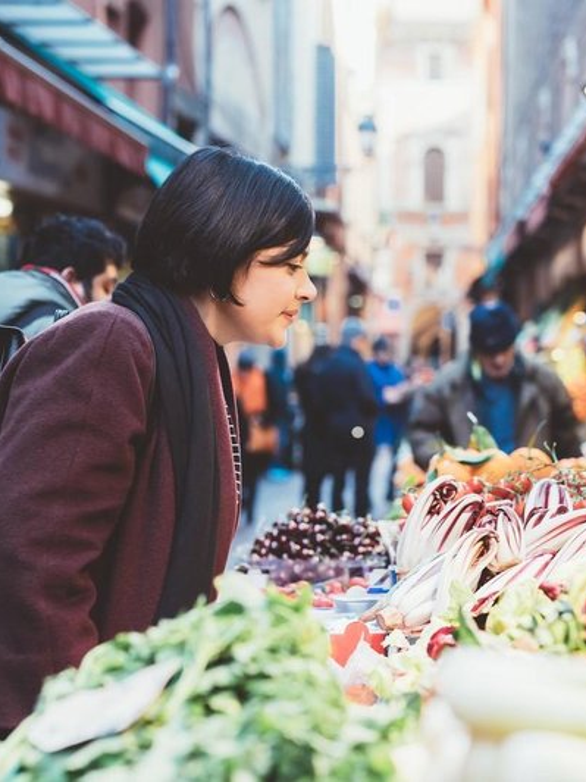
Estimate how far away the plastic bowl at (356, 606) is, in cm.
333.0
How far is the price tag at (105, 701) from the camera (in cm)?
154.8
